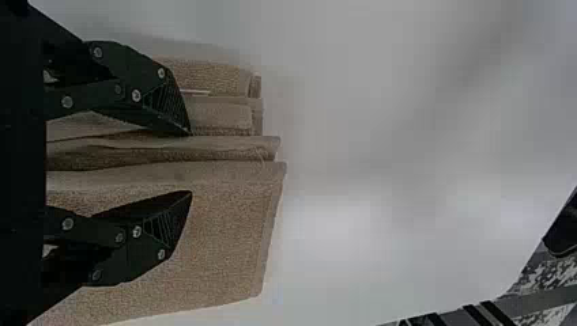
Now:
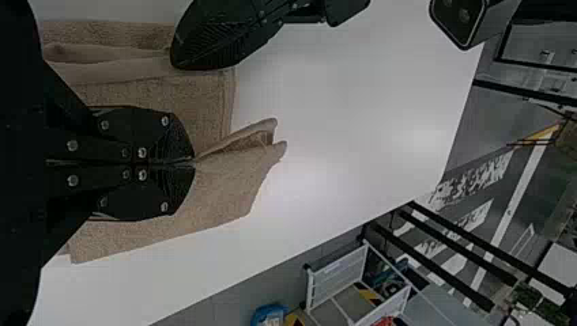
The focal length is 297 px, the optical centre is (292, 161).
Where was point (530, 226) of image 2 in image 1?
out of view
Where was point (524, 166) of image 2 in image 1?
out of view
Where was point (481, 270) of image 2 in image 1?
out of view
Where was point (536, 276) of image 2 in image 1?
out of view
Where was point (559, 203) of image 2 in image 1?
out of view
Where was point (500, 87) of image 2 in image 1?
out of view
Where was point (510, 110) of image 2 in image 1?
out of view
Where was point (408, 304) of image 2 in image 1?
out of view
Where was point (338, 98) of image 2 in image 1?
[383, 166]
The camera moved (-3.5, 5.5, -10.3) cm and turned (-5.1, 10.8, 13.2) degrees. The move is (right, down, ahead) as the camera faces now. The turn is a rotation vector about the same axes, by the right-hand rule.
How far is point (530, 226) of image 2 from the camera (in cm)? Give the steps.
In image 1: out of view, so can't triangulate
Estimated depth ≈ 641.4 cm
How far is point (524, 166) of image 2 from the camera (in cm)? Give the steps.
In image 1: out of view, so can't triangulate
Estimated depth ≈ 421.1 cm
